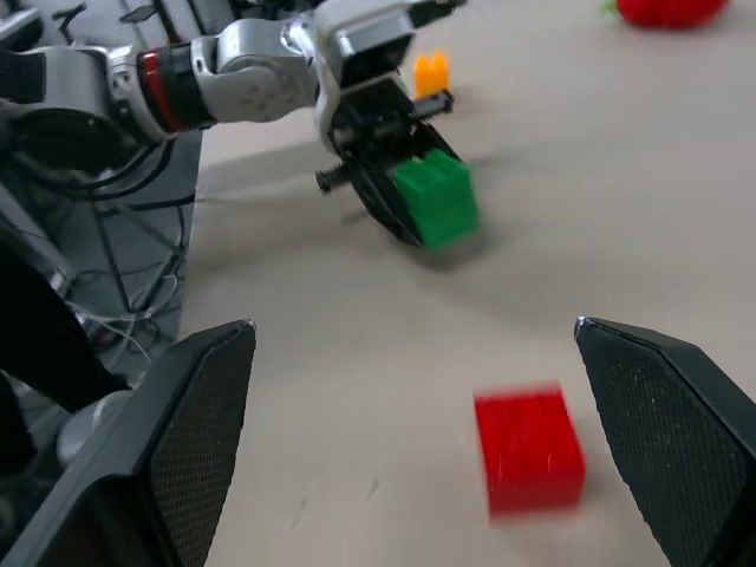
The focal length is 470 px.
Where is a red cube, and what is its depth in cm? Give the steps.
Location: (534, 463)
Endpoints: (524, 392), (540, 509)
Apparent size = √((540 − 524)² + (509 − 392)²) = 118 px
True size ≈ 3.9 cm
Distance = focal length × true size / apparent size = 470 × 3.9 / 118 = 15.5 cm
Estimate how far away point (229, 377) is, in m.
0.083
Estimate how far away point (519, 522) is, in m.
0.162
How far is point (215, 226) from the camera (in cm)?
36.1
